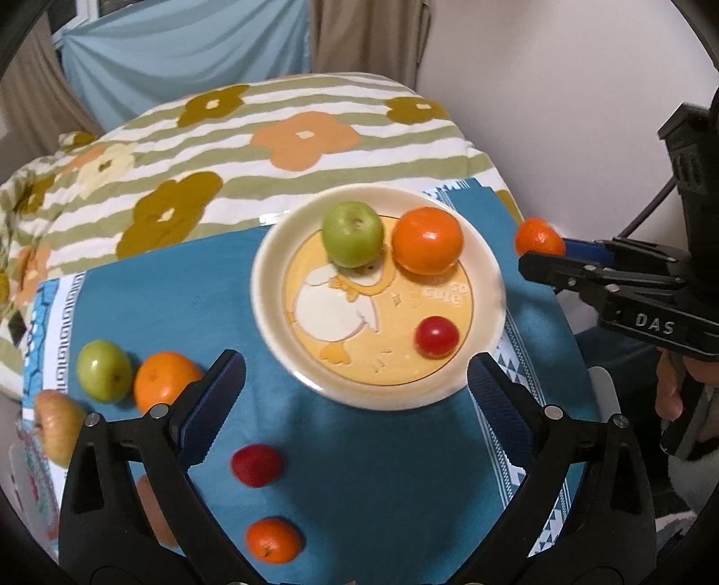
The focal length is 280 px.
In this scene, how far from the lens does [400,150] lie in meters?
0.650

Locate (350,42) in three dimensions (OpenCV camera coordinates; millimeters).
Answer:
(-34, -1061, 926)

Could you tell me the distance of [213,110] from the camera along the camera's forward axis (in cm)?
73.9

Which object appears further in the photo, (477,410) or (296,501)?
(477,410)

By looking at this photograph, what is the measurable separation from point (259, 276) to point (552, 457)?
0.199 meters

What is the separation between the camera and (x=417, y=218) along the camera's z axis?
21.2cm

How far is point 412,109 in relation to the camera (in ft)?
2.547

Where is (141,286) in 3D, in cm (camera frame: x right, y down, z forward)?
(-22.0, 1.2, 21.7)

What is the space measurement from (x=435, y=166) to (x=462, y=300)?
0.489m

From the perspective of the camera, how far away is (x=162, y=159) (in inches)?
24.24

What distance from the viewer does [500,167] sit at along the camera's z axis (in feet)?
2.689

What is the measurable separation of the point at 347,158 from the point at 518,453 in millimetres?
667

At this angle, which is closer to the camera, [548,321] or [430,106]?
[548,321]

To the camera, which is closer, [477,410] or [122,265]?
[477,410]

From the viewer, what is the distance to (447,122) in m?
0.710

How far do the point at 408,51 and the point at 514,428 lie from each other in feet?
4.666

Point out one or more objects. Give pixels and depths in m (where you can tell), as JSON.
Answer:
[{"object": "small mandarin", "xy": [273, 540]}, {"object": "pale apple", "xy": [59, 428]}, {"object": "blue cloth", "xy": [360, 473], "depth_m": 0.156}, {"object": "small red fruit", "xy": [437, 336], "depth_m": 0.183}, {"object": "green apple", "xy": [354, 234], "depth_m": 0.203}, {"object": "cream plate", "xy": [488, 288], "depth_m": 0.214}]

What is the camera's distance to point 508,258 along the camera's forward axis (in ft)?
0.845
